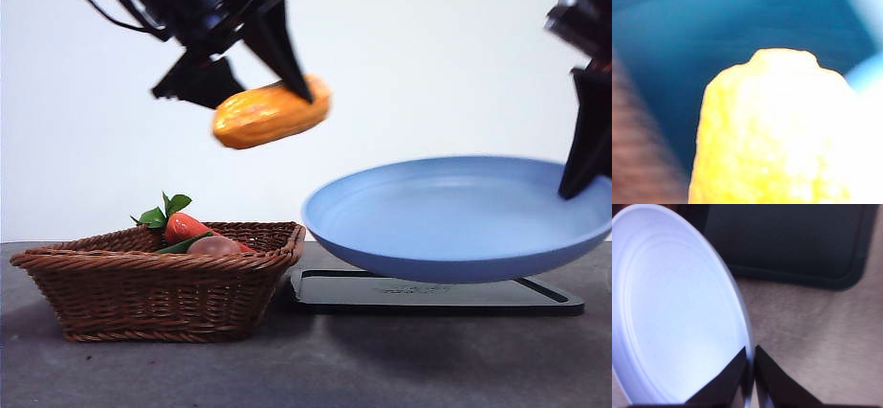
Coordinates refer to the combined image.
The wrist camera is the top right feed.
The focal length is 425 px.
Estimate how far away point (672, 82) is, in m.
0.307
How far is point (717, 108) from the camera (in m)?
0.095
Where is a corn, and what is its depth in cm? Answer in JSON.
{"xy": [769, 198], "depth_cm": 8.4}
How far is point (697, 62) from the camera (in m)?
0.319
